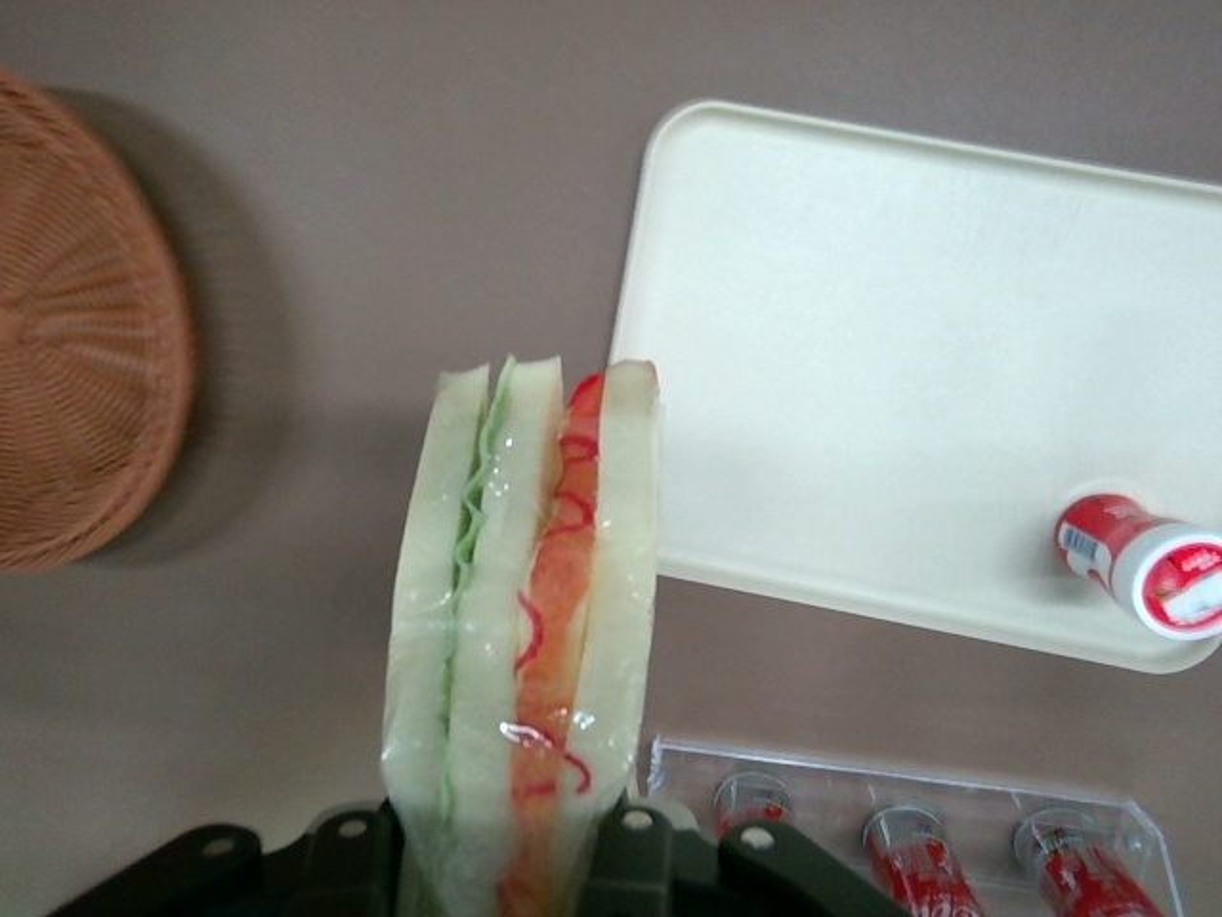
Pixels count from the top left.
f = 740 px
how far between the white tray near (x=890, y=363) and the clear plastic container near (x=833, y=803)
0.287 m

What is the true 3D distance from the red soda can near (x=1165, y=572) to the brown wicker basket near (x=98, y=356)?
0.600 m

